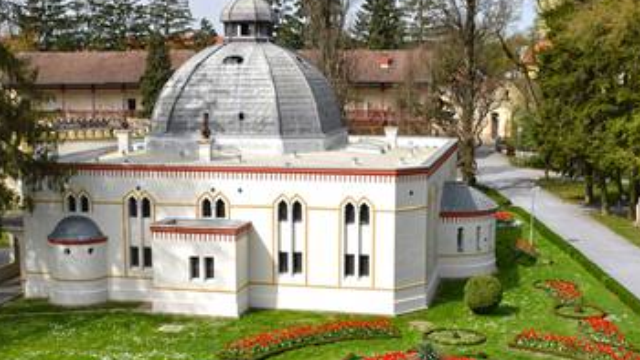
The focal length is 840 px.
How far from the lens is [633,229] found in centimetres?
5135

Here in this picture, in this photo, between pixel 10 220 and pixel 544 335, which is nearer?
pixel 544 335

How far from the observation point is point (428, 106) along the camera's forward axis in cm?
7146

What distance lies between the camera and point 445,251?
40.6 m

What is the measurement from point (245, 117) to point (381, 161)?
22.3 ft

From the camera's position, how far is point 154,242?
114ft

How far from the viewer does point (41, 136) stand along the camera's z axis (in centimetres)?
3399

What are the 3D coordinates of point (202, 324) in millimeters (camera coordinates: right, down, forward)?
(-4665, 5727, 33302)

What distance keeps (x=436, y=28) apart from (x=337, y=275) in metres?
37.3

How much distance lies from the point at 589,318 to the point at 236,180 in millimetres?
15461

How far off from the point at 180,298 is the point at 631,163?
2932 centimetres

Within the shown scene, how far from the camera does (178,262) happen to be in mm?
34608

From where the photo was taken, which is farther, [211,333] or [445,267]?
[445,267]

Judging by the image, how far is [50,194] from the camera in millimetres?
37203

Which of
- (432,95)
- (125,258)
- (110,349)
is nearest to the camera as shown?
(110,349)

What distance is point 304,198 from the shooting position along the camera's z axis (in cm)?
3487

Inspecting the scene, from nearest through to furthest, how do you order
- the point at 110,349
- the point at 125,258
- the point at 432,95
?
the point at 110,349 → the point at 125,258 → the point at 432,95

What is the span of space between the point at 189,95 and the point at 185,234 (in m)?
8.38

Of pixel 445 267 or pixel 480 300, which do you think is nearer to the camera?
pixel 480 300

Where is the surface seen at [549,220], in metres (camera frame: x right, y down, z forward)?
(14.84, 2.61, 54.10)

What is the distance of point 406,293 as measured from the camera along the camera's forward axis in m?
35.2

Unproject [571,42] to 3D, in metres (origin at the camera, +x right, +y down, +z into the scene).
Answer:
(16.26, -8.85, 54.47)

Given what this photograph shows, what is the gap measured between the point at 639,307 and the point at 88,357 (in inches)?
853
